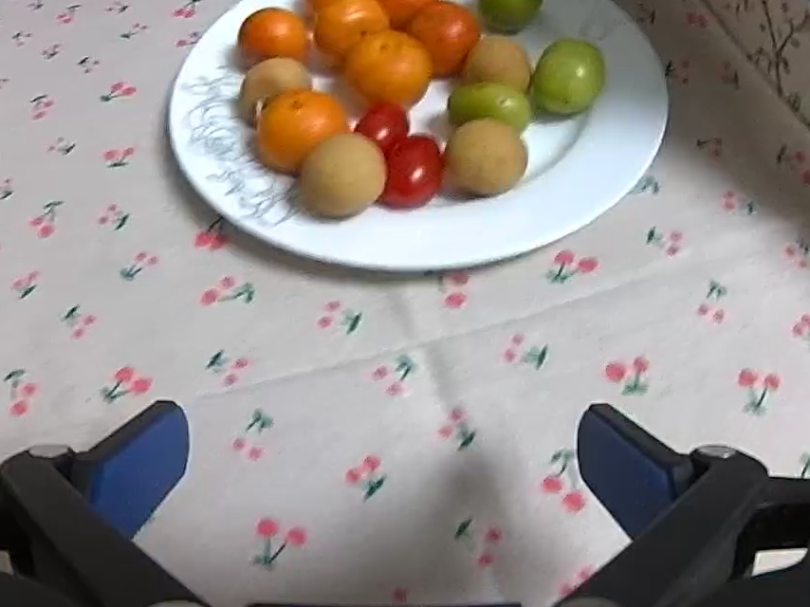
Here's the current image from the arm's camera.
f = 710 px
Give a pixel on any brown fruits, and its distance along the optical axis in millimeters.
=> 342,175, 229mm
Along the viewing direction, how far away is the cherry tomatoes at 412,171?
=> 241mm from the camera.
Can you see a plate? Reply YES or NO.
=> YES.
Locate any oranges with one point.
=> 388,69
